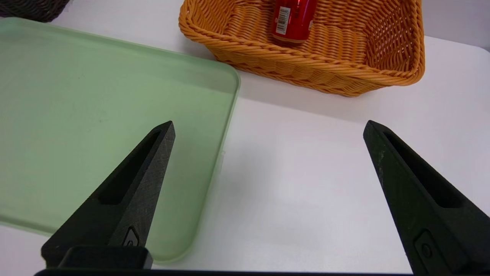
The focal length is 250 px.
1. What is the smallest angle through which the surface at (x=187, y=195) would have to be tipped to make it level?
1 degree
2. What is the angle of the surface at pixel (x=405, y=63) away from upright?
23 degrees
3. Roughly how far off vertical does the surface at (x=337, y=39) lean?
86 degrees
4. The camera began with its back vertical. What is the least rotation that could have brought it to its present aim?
65 degrees
